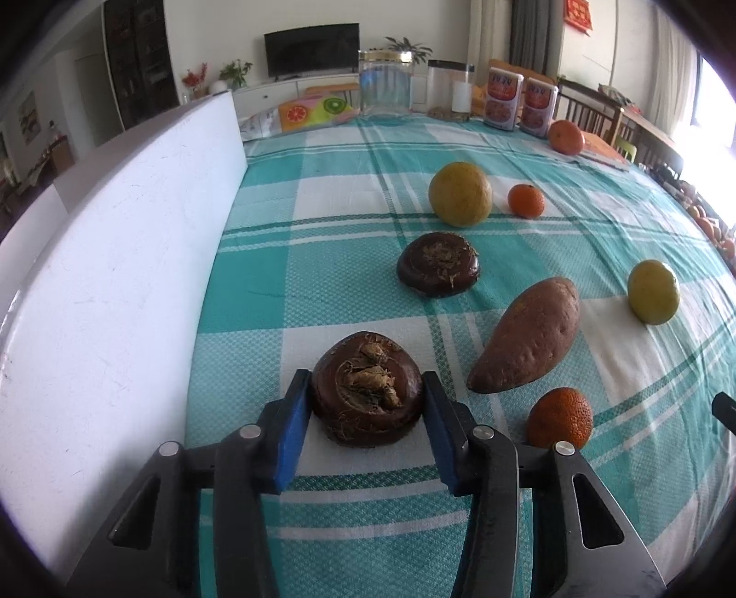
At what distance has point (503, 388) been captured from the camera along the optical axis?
10.2cm

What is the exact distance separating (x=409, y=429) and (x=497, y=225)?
17.7cm

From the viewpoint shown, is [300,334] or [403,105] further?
[403,105]

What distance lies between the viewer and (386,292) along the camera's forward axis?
0.163m

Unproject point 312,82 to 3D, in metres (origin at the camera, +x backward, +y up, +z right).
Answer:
(-1.930, 1.974, -0.460)

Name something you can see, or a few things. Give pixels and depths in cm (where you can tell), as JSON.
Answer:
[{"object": "small orange mandarin", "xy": [559, 416], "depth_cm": 8.9}, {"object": "white board", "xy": [115, 258]}, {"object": "sweet potato", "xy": [527, 338], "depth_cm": 10.5}, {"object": "desk", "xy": [350, 152], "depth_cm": 29.8}, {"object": "yellow-green citrus", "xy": [460, 193], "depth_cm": 17.6}, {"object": "smaller yellow-green fruit", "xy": [653, 292]}]

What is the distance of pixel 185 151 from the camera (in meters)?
0.133

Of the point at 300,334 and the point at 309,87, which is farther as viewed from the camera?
the point at 309,87

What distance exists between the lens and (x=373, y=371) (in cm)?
10.3

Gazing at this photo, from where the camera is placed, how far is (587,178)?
11.82 inches

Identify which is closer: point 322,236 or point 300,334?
point 300,334

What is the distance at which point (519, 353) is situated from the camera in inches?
4.04

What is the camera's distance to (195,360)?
13.5 cm

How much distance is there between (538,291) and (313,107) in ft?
1.344

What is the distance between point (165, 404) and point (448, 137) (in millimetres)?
427

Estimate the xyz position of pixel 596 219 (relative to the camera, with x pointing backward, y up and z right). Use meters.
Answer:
(-0.223, 0.093, 0.253)

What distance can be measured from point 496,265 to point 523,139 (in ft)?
1.274

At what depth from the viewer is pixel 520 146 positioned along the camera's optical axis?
0.348m
